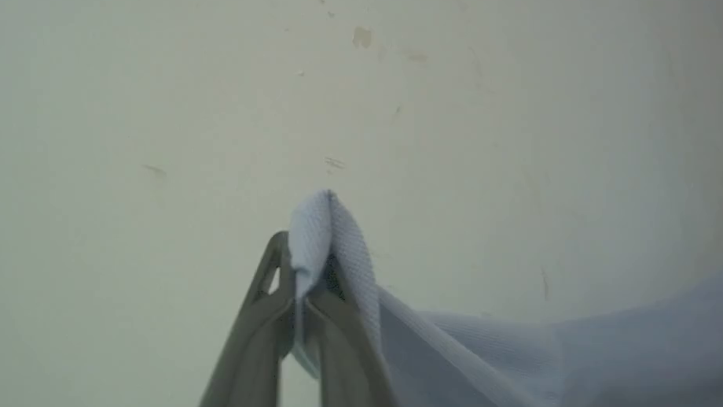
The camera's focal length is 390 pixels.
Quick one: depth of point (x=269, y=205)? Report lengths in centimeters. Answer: 27.8
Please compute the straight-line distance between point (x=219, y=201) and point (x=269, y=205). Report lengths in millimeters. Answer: 37
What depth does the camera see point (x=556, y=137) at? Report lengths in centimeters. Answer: 31.8
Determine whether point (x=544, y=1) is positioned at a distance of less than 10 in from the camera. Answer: no
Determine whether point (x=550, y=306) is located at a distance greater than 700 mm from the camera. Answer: no
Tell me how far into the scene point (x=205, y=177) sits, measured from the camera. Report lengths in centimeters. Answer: 28.1
